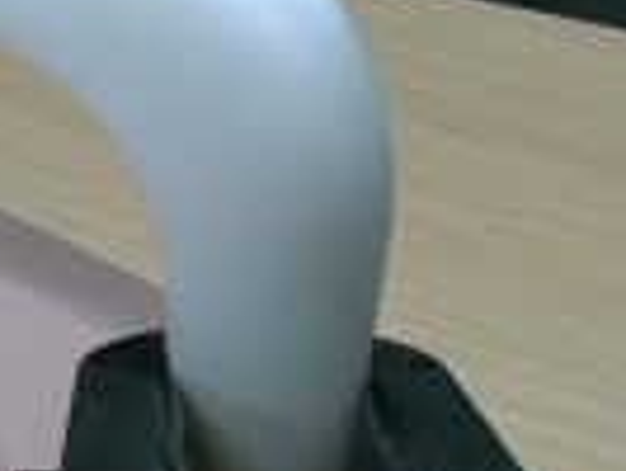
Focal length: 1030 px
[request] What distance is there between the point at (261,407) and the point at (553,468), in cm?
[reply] 29.0 centimeters
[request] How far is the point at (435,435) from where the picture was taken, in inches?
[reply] Its depth is about 3.2 inches.
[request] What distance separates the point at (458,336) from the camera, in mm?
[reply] It's 401 millimeters away.
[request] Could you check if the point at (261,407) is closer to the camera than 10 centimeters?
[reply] yes
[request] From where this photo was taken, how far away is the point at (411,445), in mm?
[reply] About 79 millimeters from the camera.
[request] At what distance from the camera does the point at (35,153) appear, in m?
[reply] It's roughly 0.512 meters from the lens.
